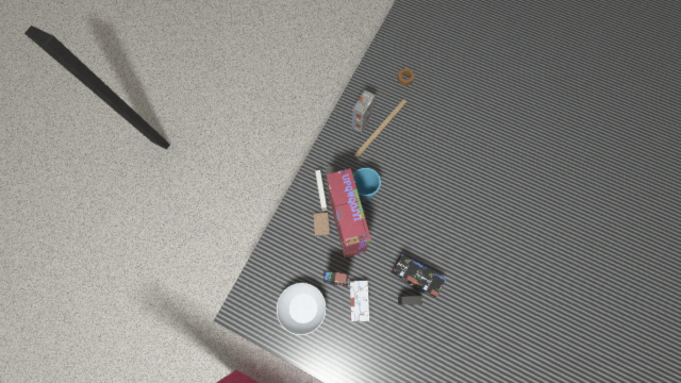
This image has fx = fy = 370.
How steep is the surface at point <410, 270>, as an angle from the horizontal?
0 deg

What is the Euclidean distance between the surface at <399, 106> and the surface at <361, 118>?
17.8 centimetres

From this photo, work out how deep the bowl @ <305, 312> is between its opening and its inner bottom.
5.5 centimetres

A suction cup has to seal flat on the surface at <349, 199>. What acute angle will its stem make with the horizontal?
90 deg

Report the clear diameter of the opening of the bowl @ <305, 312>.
12.7 centimetres

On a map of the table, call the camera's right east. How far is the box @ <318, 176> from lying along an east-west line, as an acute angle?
80 deg

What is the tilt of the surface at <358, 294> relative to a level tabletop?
0 deg

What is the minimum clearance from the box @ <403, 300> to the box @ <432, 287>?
1.9 centimetres

